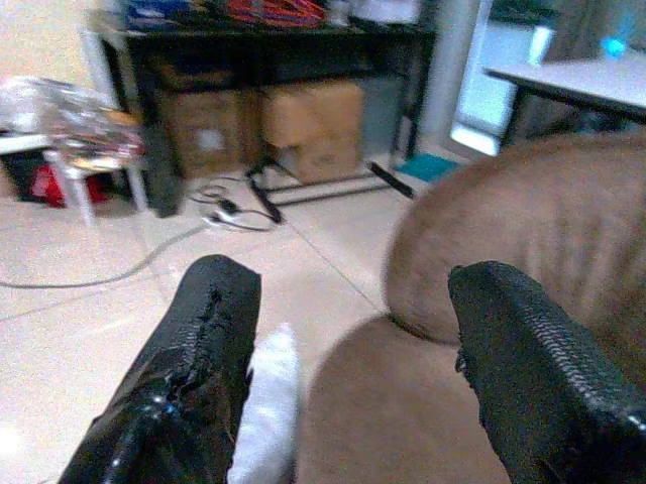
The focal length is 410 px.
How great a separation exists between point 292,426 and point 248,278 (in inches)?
22.23

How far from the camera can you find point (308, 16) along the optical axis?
142.0 cm

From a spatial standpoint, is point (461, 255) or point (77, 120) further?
point (77, 120)

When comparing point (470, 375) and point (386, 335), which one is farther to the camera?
point (386, 335)

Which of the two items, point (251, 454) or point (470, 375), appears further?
point (251, 454)

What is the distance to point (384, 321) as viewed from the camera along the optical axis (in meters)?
0.749

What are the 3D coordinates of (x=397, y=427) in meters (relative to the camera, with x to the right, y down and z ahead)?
(0.095, 0.250, 0.540)

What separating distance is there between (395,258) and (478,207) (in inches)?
6.09

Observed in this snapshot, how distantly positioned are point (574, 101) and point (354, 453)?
783 mm

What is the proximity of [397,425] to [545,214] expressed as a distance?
380 millimetres

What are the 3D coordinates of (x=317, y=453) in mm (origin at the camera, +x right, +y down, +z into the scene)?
(-10, 282, 535)

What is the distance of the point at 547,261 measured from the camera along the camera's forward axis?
2.064 feet

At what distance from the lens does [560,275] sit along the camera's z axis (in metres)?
0.630

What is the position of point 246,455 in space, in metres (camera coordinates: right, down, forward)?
(-0.100, 0.275, 0.517)

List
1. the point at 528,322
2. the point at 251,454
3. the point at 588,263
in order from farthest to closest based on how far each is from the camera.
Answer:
1. the point at 588,263
2. the point at 251,454
3. the point at 528,322

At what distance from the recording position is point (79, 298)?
129.2 centimetres

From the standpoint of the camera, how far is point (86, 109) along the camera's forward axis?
1440 mm

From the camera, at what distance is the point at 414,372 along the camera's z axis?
62.6cm

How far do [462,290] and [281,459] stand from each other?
1.797 feet

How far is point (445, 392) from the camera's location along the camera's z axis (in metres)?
0.594

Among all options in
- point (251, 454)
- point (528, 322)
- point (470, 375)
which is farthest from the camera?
point (251, 454)

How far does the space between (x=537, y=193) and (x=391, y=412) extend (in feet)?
1.283

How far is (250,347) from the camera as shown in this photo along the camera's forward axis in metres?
0.088
